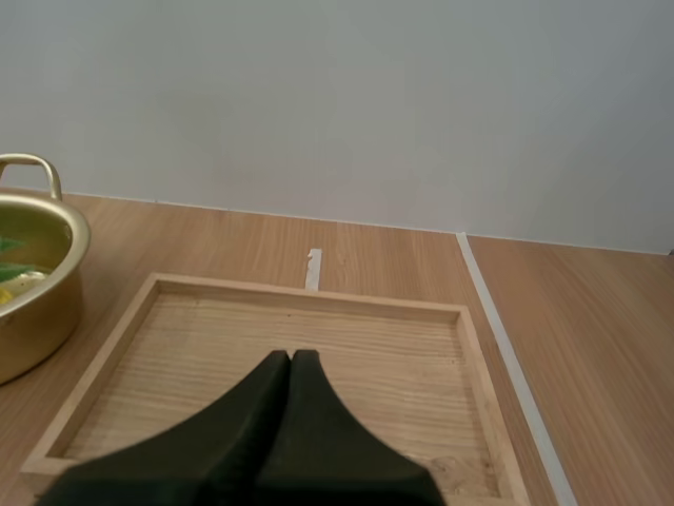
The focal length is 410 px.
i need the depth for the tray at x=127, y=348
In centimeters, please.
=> Estimated at 28.4 cm.
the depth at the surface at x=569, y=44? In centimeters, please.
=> The camera is 34.7 cm from the surface at x=569, y=44.
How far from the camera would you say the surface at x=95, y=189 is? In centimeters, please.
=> 45.2 cm.
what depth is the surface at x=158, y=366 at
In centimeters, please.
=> It's 27.6 cm away.
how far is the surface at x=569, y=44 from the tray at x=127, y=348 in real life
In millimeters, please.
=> roughly 429 mm
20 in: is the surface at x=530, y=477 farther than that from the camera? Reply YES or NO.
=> NO
